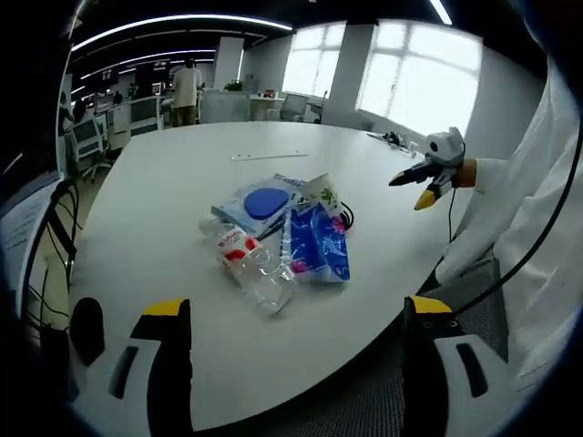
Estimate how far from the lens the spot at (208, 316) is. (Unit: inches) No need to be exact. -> About 8 in.
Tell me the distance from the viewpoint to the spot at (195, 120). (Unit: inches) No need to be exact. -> About 90 in.
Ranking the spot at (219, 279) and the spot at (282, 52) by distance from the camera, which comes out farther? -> The spot at (282, 52).
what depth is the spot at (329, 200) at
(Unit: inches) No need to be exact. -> About 14 in.
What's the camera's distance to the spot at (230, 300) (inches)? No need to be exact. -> About 9 in.
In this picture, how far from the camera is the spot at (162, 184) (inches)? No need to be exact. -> About 16 in.
